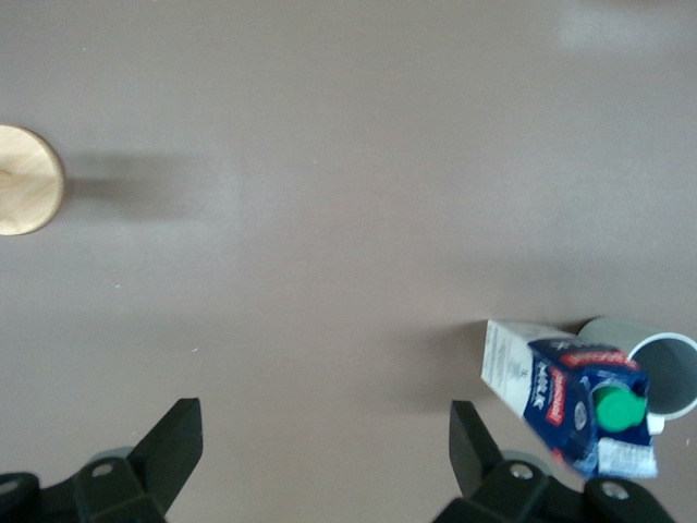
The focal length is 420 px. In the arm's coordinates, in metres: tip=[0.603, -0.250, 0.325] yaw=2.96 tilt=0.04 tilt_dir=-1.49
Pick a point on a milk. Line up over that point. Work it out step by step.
Milk: at (565, 391)
Where the gripper would land: (347, 306)
Offset right in the picture ≈ 0.174 m
Offset up in the picture ≈ -0.047 m
Picture right, in the arm's axes = (cos(yaw), sin(yaw)) = (cos(2.96), sin(2.96)) = (-0.984, 0.181)
Picture up, in the arm's axes = (-sin(yaw), cos(yaw)) = (-0.181, -0.984)
Move = offset right × picture right + offset up × picture up = 0.174 × (-0.984, 0.181) + (-0.047) × (-0.181, -0.984) = (-0.163, 0.078) m
Target = tip + move = (0.603, -0.250) + (-0.163, 0.078) = (0.440, -0.172) m
Length of the move = √((-0.163)² + 0.078²) = 0.181 m
Lined up to begin with (within 0.02 m)? 0.181 ≥ 0.02, so no
